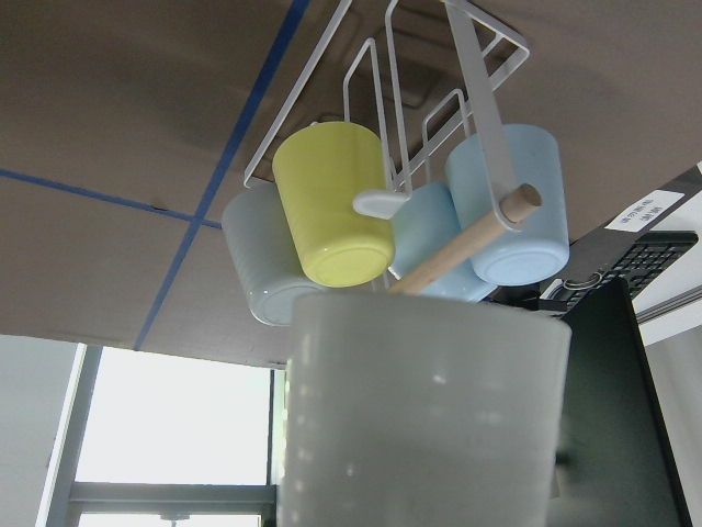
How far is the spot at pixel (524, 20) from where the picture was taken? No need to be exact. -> Looks like 35 cm.
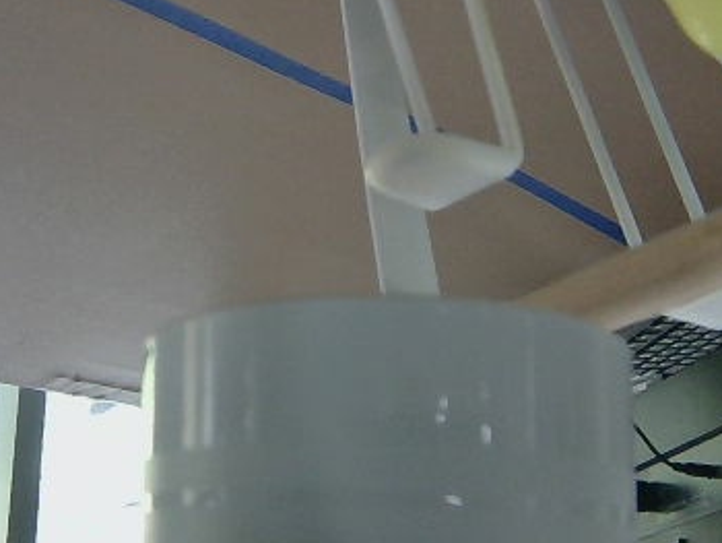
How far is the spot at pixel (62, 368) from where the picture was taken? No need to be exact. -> Looks like 66 cm.
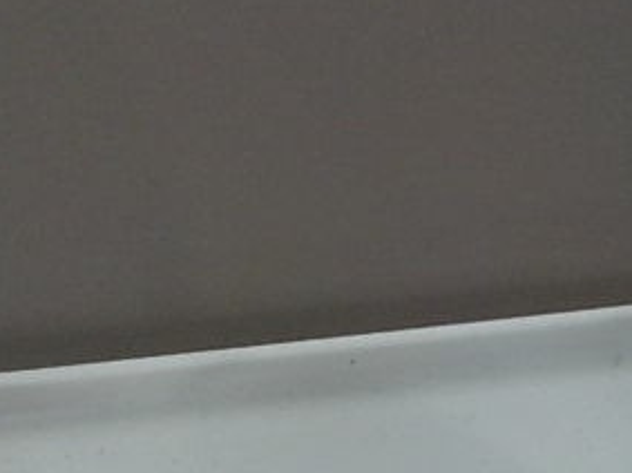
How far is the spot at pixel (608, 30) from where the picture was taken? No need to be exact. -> Looks like 23 cm.
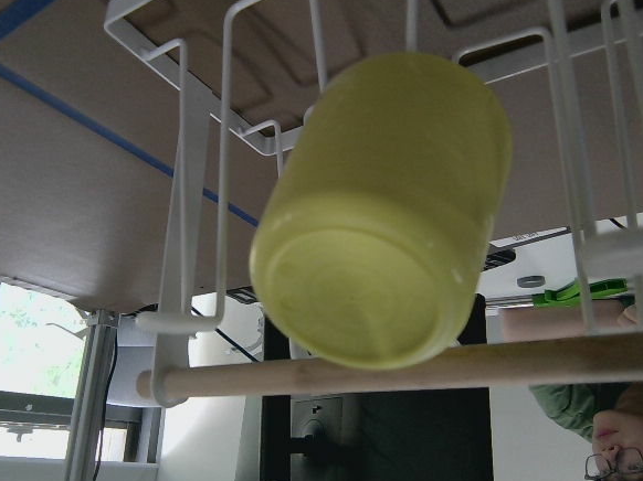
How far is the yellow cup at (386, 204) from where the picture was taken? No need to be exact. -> Looks like 10 cm.
